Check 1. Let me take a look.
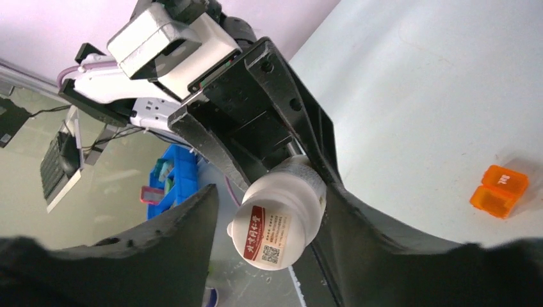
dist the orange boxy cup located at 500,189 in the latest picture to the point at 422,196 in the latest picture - 3.9 inches.
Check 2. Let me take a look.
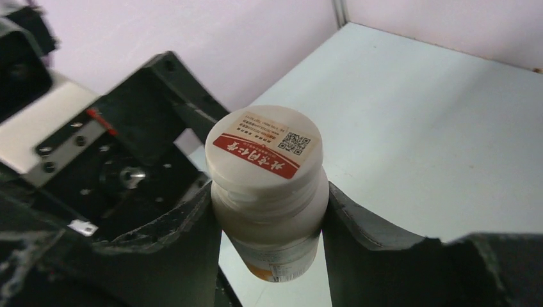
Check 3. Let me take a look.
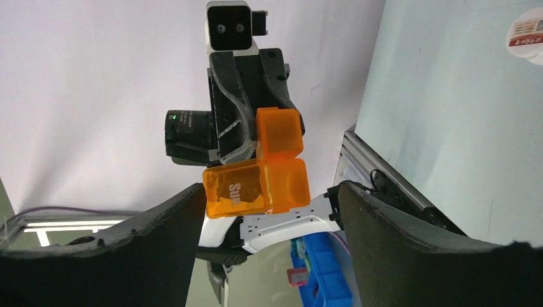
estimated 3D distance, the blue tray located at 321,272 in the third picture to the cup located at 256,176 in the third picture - 29.8 inches.
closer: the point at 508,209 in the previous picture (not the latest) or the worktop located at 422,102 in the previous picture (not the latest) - The point at 508,209 in the previous picture (not the latest).
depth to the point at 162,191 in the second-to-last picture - 7.6 inches.
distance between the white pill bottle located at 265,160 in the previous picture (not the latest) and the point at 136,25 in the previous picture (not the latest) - 24.7 inches.
